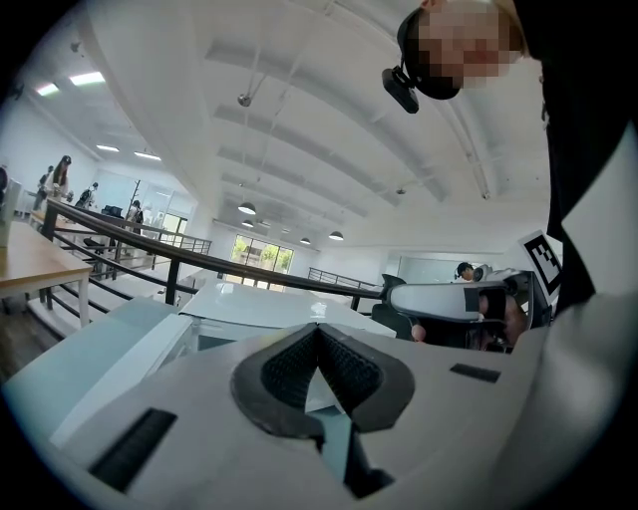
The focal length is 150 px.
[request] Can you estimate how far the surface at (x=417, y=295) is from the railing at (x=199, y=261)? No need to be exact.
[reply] Approximately 1.0 meters.
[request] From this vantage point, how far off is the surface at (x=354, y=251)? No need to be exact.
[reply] Approximately 5.4 meters.
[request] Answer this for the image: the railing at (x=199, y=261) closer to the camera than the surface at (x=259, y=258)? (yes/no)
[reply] Yes.
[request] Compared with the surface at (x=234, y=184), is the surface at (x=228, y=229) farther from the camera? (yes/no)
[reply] Yes.
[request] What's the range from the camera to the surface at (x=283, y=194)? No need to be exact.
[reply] Approximately 5.1 meters.
